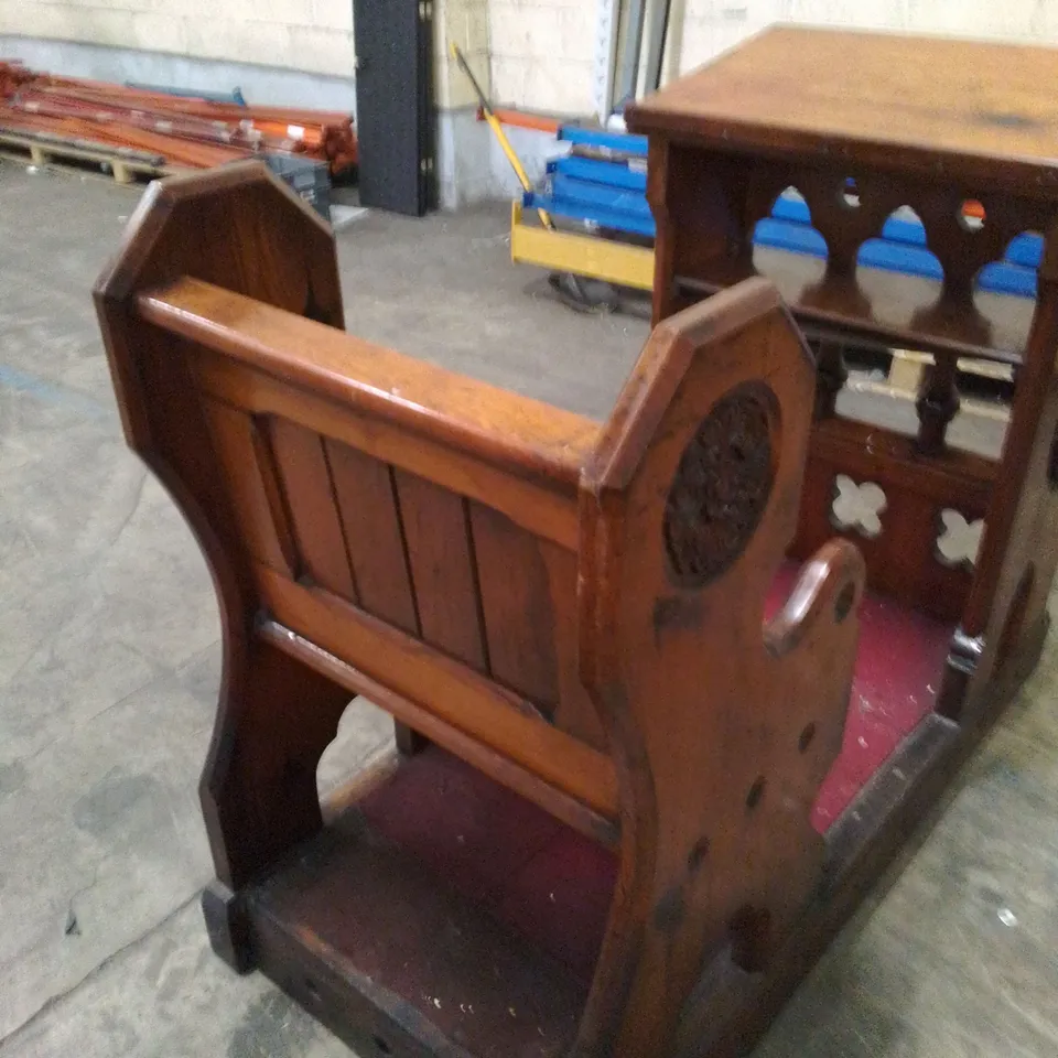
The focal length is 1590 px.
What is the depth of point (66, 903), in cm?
221.7
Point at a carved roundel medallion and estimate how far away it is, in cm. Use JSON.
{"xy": [721, 486], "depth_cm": 145.4}
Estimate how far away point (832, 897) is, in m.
2.039
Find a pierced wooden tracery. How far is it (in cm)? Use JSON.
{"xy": [865, 219], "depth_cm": 232.4}
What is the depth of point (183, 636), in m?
2.747
